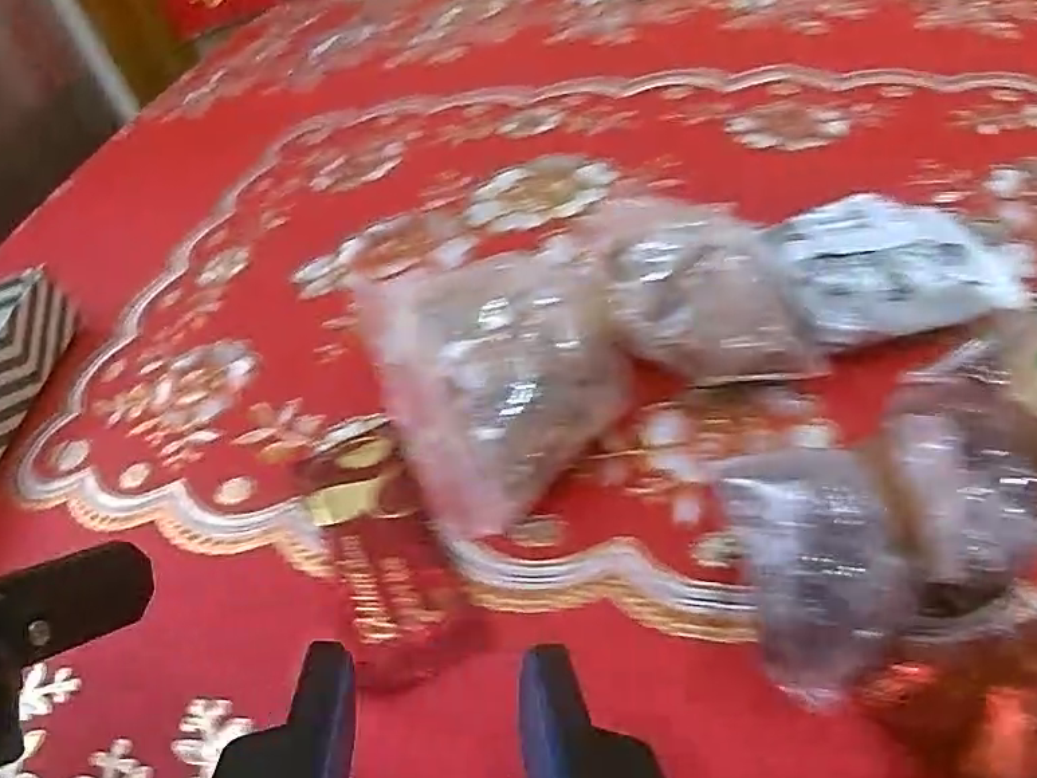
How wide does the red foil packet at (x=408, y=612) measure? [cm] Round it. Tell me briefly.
The red foil packet at (x=408, y=612): about 3 centimeters.
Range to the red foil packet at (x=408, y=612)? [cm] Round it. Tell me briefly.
Roughly 20 centimeters.
